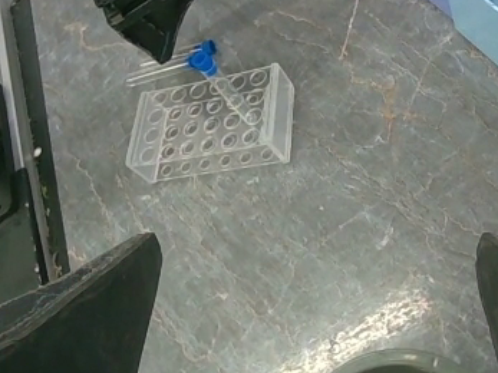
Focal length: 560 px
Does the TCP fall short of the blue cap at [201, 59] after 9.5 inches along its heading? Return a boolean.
True
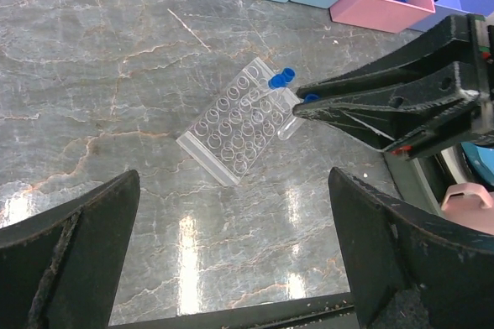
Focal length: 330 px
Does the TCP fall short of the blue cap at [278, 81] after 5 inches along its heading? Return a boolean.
True
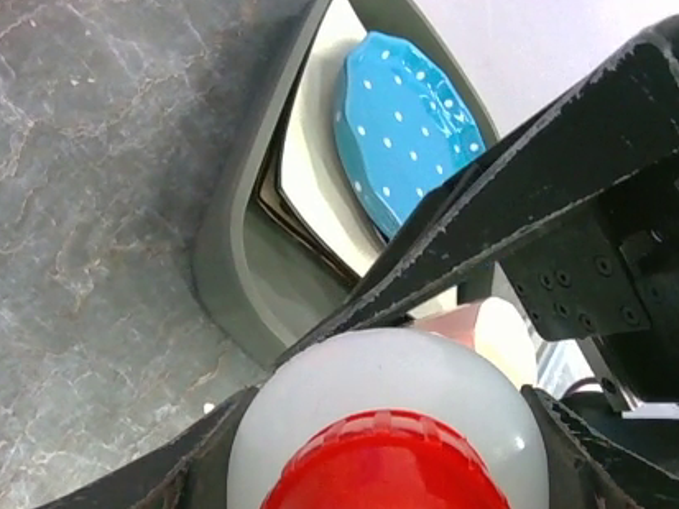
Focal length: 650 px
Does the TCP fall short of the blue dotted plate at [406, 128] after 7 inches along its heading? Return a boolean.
True
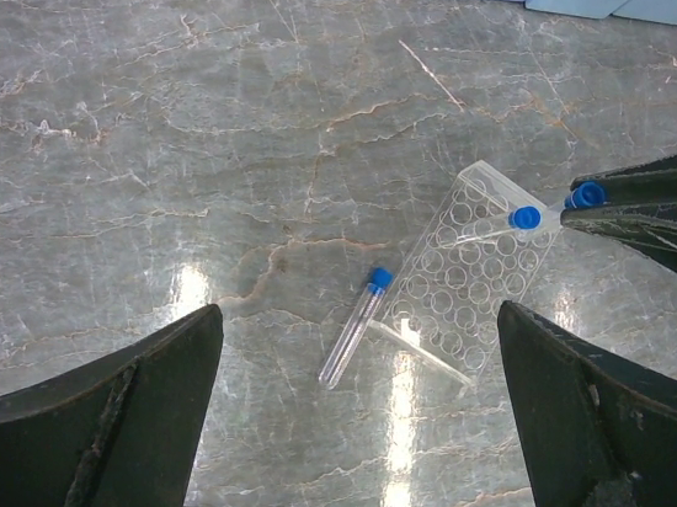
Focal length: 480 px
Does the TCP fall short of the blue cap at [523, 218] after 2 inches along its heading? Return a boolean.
True
